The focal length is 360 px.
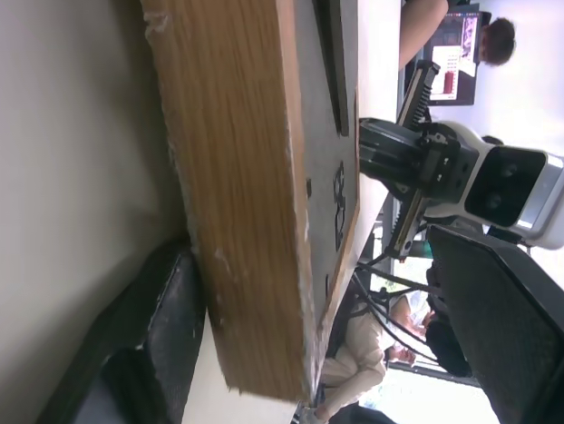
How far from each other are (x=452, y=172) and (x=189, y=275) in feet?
0.630

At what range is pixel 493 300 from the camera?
72 mm

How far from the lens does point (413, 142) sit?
21.2 cm

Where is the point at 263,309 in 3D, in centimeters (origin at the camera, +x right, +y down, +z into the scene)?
(-0.4, 2.1, 7.7)

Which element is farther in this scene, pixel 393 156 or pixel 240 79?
pixel 393 156

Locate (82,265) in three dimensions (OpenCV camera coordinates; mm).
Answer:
(-40, 11, 71)

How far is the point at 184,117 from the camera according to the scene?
0.066 m

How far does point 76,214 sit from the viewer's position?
6.9 centimetres

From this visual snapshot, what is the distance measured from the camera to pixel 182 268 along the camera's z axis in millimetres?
71

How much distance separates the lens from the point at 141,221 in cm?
8.4

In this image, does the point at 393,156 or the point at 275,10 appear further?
the point at 393,156

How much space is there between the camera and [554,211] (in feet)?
0.591

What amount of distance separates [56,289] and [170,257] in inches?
0.86

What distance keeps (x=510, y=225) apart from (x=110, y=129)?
19.6 cm

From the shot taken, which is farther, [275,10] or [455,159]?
[455,159]

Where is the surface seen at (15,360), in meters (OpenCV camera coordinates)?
(-0.047, 0.026, 0.062)

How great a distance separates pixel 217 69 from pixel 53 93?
0.029m

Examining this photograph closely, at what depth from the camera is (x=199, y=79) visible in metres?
0.063

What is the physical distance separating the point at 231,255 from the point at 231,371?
0.036m

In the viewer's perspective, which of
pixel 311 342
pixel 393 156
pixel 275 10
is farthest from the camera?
pixel 393 156

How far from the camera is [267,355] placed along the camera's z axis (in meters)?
0.083

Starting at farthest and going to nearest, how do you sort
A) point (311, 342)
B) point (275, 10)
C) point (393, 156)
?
1. point (393, 156)
2. point (311, 342)
3. point (275, 10)

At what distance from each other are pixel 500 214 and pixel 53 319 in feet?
0.684
